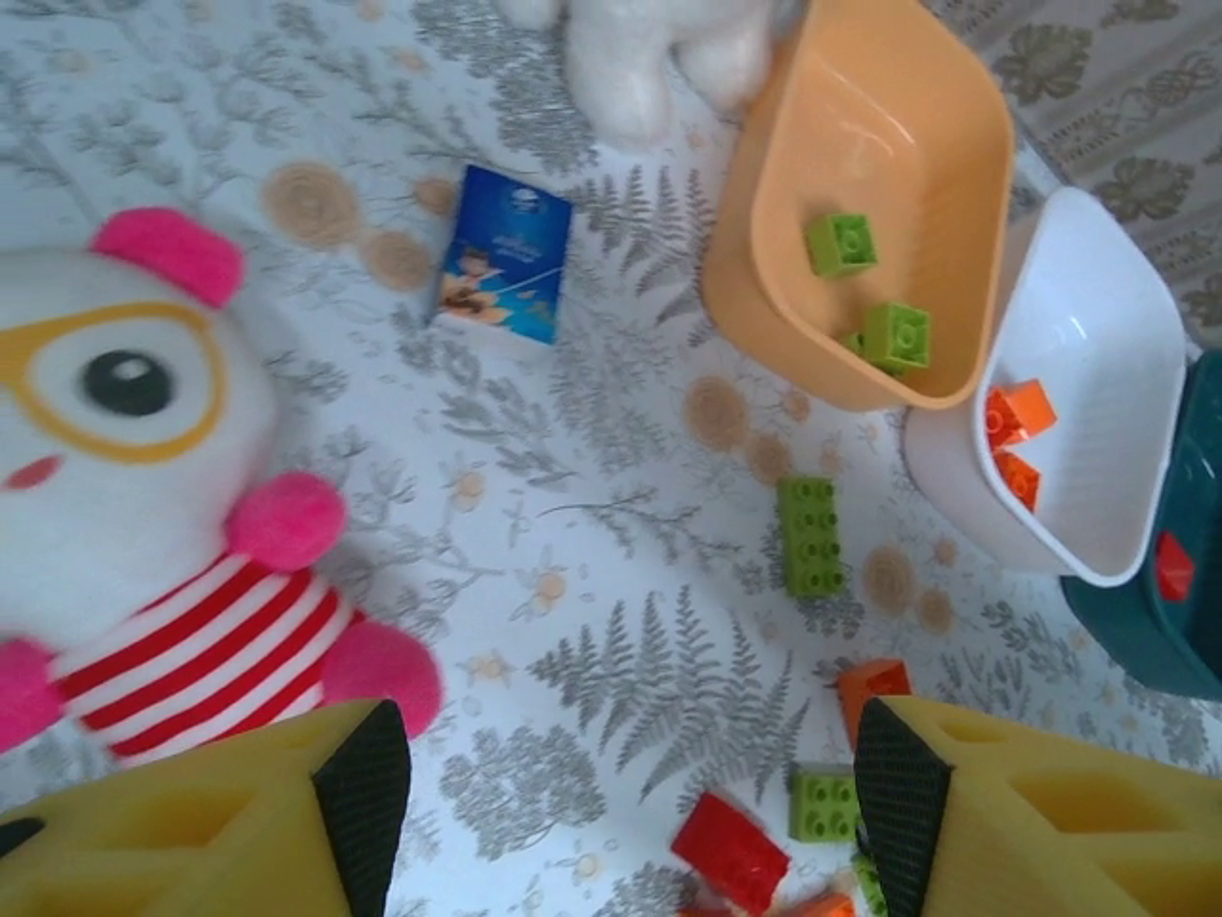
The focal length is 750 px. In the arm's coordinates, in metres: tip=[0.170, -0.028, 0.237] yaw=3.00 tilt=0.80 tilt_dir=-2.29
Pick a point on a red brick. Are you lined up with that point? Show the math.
Red brick: at (726, 849)
Going straight down, the gripper lands at: (380, 659)
Error right in the image ~ 0.165 m
Error up in the image ~ -0.094 m
Image right, in the arm's axes = (cos(yaw), sin(yaw)) = (cos(3.00), sin(3.00)) = (-0.990, 0.141)
Image up, in the arm's axes = (-sin(yaw), cos(yaw)) = (-0.141, -0.990)
Move = error right * image right + error up * image up = 0.165 * (-0.990, 0.141) + (-0.094) * (-0.141, -0.990) = (-0.150, 0.116) m
New position = tip + move = (0.170, -0.028) + (-0.150, 0.116) = (0.020, 0.088) m
Distance to move = sqrt((-0.150)**2 + 0.116**2) = 0.190 m
Lined up (within 0.02 m)? 0.190 >= 0.02, so no
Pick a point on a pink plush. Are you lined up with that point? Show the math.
Pink plush: at (174, 518)
Going straight down, the gripper lands at: (380, 659)
Error right in the image ~ -0.061 m
Error up in the image ~ 0.042 m
Image right, in the arm's axes = (cos(yaw), sin(yaw)) = (cos(3.00), sin(3.00)) = (-0.990, 0.141)
Image up, in the arm's axes = (-sin(yaw), cos(yaw)) = (-0.141, -0.990)
Move = error right * image right + error up * image up = -0.061 * (-0.990, 0.141) + 0.042 * (-0.141, -0.990) = (0.054, -0.050) m
New position = tip + move = (0.170, -0.028) + (0.054, -0.050) = (0.224, -0.078) m
Distance to move = sqrt(0.054**2 + (-0.050)**2) = 0.074 m
Lined up (within 0.02 m)? 0.074 >= 0.02, so no
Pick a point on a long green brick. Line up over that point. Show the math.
Long green brick: at (812, 533)
Going straight down, the gripper lands at: (380, 659)
Error right in the image ~ 0.232 m
Error up in the image ~ 0.051 m
Image right, in the arm's axes = (cos(yaw), sin(yaw)) = (cos(3.00), sin(3.00)) = (-0.990, 0.141)
Image up, in the arm's axes = (-sin(yaw), cos(yaw)) = (-0.141, -0.990)
Move = error right * image right + error up * image up = 0.232 * (-0.990, 0.141) + 0.051 * (-0.141, -0.990) = (-0.237, -0.018) m
New position = tip + move = (0.170, -0.028) + (-0.237, -0.018) = (-0.067, -0.046) m
Distance to move = sqrt((-0.237)**2 + (-0.018)**2) = 0.238 m
Already lined up (within 0.02 m)? 0.238 >= 0.02, so no
